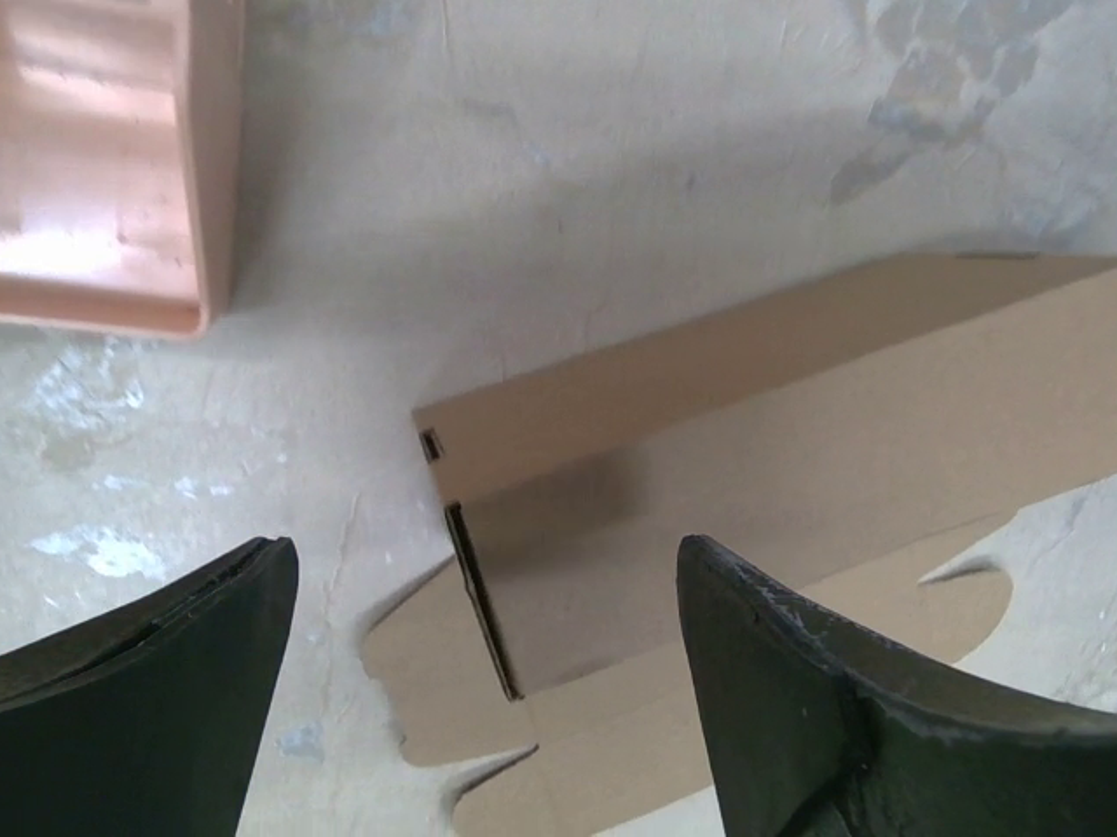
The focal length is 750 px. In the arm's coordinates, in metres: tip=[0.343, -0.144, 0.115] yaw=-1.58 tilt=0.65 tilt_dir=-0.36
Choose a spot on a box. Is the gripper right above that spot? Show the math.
Box: at (4, 138)
Where the gripper would land: (468, 523)
Error right in the image ≈ -0.107 m
Error up in the image ≈ 0.087 m
Image right, in the arm's axes = (cos(yaw), sin(yaw)) = (cos(-1.58), sin(-1.58)) = (-0.009, -1.000)
Image up, in the arm's axes = (-sin(yaw), cos(yaw)) = (1.000, -0.009)
Move = error right × image right + error up × image up = -0.107 × (-0.009, -1.000) + 0.087 × (1.000, -0.009) = (0.088, 0.106) m
Target = tip + move = (0.343, -0.144) + (0.088, 0.106) = (0.431, -0.038) m
Length of the move = √(0.088² + 0.106²) = 0.138 m
Lined up (within 0.02 m)? 0.138 ≥ 0.02, so no
